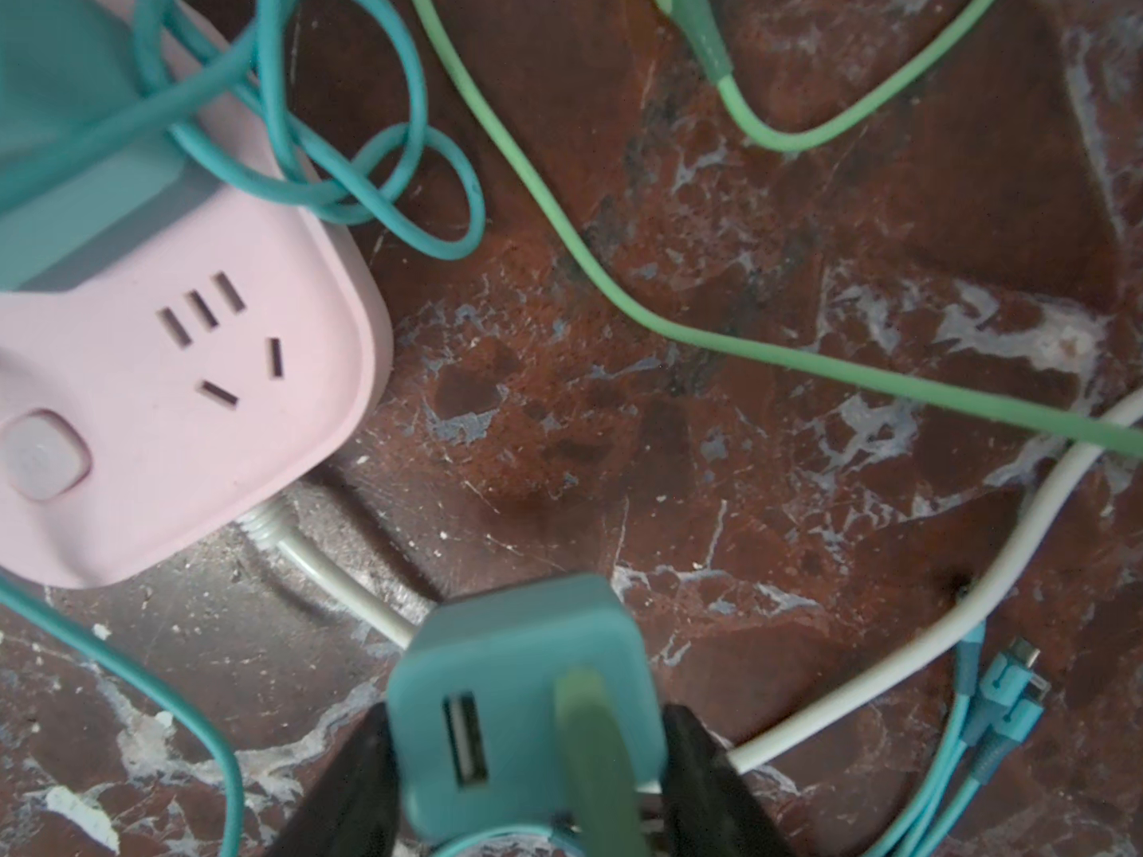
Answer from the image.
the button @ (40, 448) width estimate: 1.6 cm
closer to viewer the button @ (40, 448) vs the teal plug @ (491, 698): The teal plug
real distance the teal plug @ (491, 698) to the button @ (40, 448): 10.1 cm
